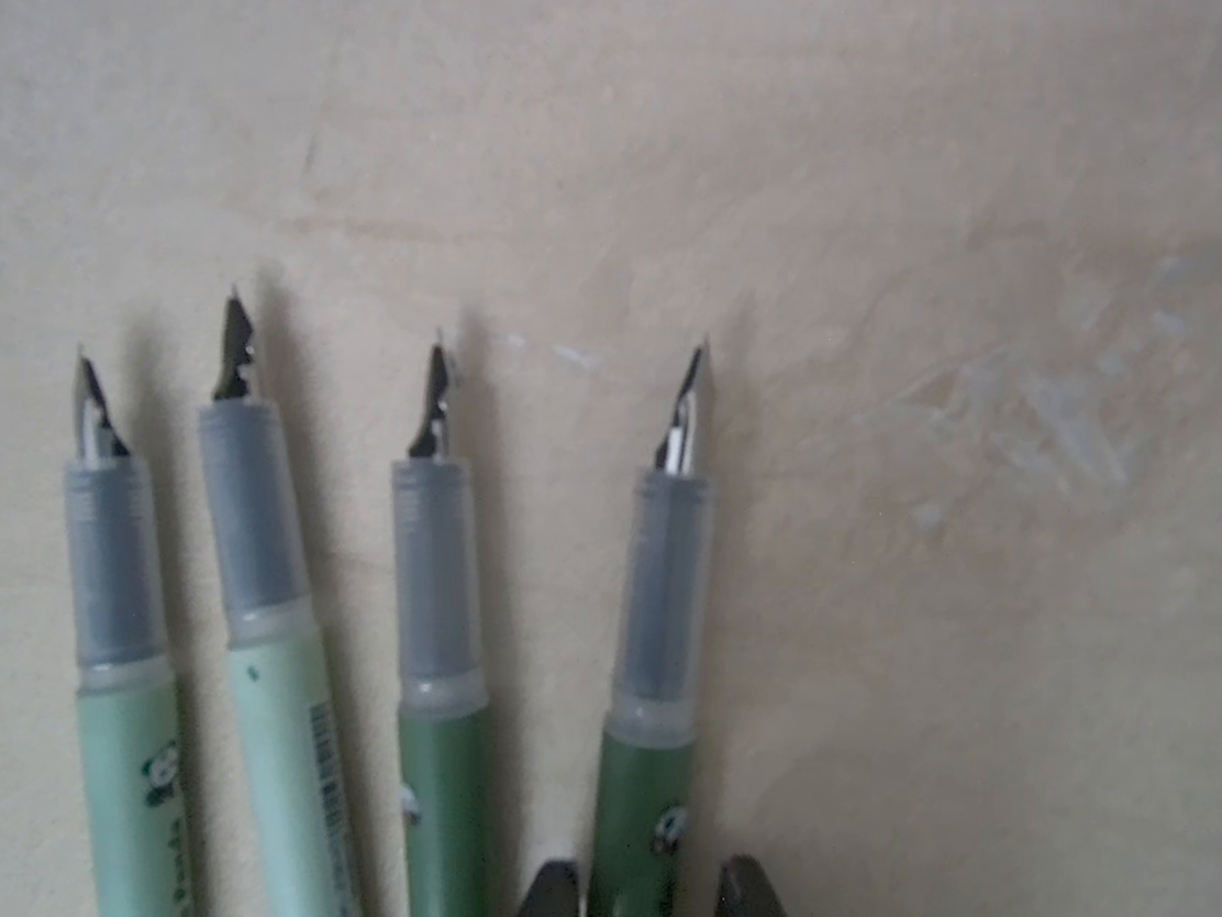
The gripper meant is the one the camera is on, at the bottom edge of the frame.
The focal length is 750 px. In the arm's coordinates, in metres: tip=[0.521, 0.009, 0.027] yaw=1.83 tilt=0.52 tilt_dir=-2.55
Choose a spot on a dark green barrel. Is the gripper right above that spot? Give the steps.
Dark green barrel: pixel (640, 788)
Spot straight below the gripper: (640, 915)
Offset right in the picture ≈ 0.001 m
Offset up in the picture ≈ 0.015 m
Picture right, in the arm's axes = (cos(yaw), sin(yaw)) = (cos(1.83), sin(1.83)) = (-0.256, 0.967)
Picture up, in the arm's axes = (-sin(yaw), cos(yaw)) = (-0.967, -0.256)
Move = offset right × picture right + offset up × picture up = 0.001 × (-0.256, 0.967) + 0.015 × (-0.967, -0.256) = (-0.015, -0.003) m
Goal = tip + move = (0.521, 0.009) + (-0.015, -0.003) = (0.506, 0.006) m
Length of the move = √((-0.015)² + (-0.003)²) = 0.015 m
Lined up (within 0.02 m)? 0.015 < 0.02, so yes
